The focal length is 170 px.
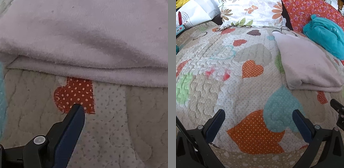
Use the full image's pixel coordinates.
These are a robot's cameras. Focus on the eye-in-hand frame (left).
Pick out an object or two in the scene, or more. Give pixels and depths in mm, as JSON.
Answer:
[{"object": "pale pink garment", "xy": [99, 21], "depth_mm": 140}]

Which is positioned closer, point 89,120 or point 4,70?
point 89,120

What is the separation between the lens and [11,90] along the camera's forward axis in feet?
0.549

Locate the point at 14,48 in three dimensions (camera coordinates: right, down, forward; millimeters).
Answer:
(-67, -30, 145)

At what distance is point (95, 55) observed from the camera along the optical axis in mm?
144

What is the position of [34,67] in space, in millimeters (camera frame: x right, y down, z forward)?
(-52, -15, 165)

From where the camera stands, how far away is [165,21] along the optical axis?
13.4 cm

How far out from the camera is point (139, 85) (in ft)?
0.482

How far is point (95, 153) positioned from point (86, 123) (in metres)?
0.028

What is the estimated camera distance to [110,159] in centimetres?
12.5

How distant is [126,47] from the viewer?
0.420ft

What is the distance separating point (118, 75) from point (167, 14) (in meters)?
0.078

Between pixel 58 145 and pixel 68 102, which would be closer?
pixel 58 145

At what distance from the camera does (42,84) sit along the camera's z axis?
165 millimetres

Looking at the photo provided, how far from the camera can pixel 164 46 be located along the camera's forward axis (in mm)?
123

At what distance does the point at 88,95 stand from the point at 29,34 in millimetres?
79

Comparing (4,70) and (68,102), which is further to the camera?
(4,70)

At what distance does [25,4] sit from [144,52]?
0.138 metres
